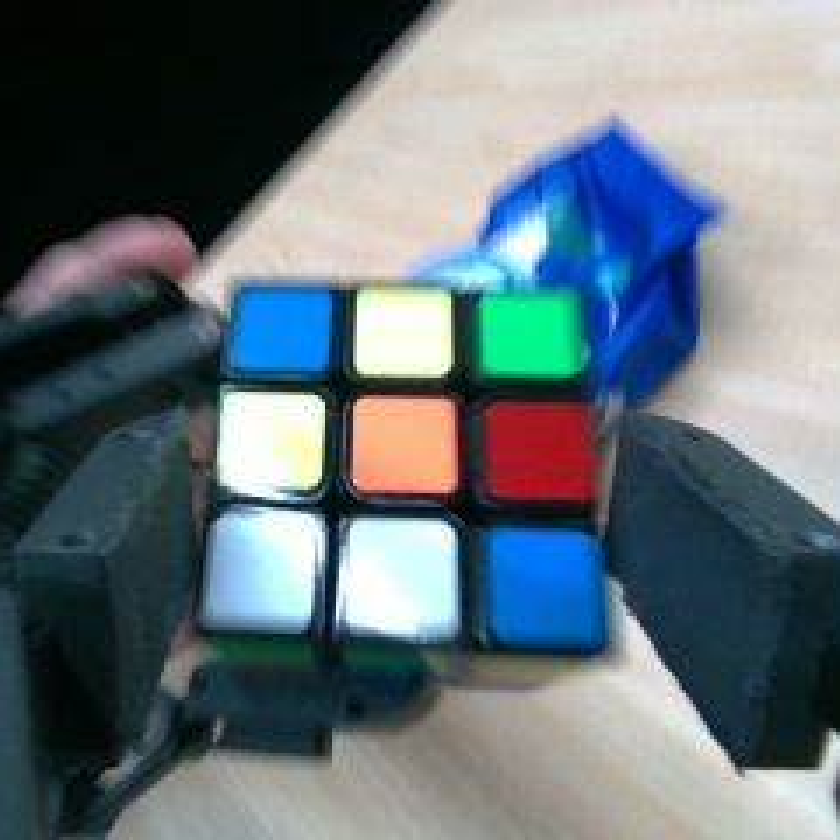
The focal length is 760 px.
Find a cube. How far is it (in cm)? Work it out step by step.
Position in the image: (407, 467)
Endpoints: (216, 475), (594, 490)
Span in pixels = sqrt((594 - 216)**2 + (490 - 475)**2) = 378 px
True span ~ 5.4 cm
Depth = focal length * true span / span in pixels = 760 * 5.4 / 378 = 10.9 cm
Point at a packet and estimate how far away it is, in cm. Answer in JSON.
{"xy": [614, 264], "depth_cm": 28.4}
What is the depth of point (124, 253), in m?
0.177
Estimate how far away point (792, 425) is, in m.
0.224
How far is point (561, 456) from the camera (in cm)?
11.1
